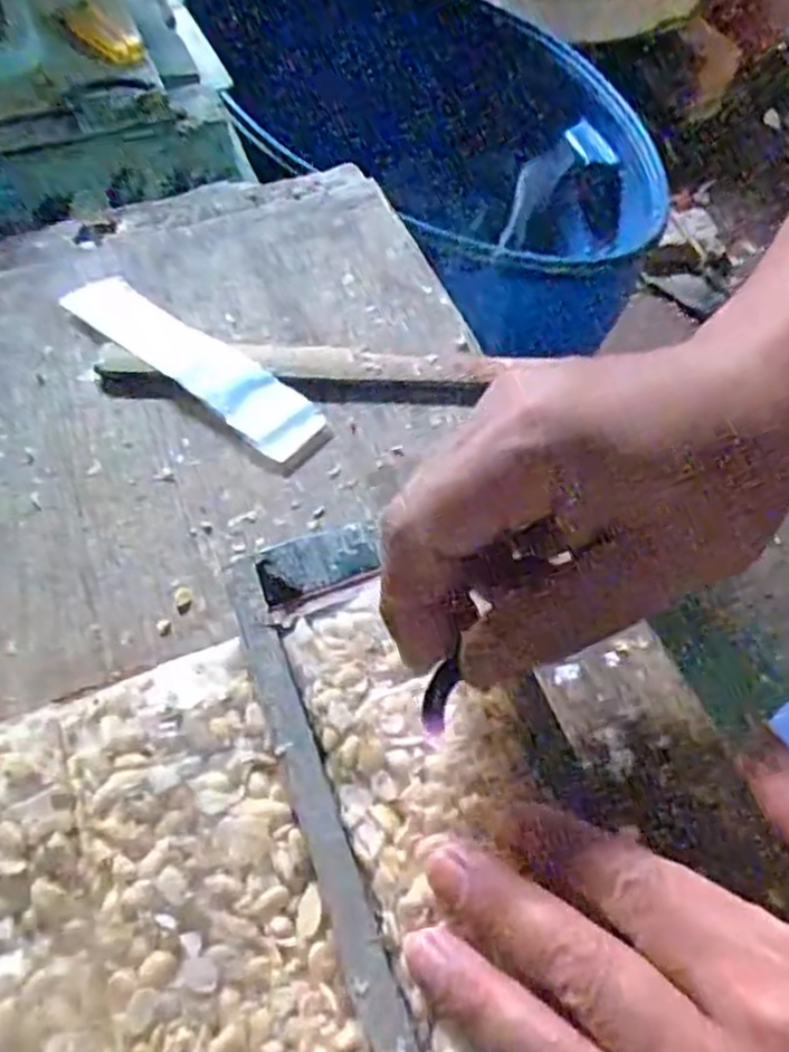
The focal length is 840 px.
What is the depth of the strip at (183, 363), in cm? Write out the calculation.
Edges: (90, 284), (308, 445)
True span ≈ 12.9 cm
Apparent span = √((308 − 90)² + (445 − 284)²) = 271 px
Depth = focal length × true span / apparent span = 840 × 12.9 / 271 = 40.0 cm
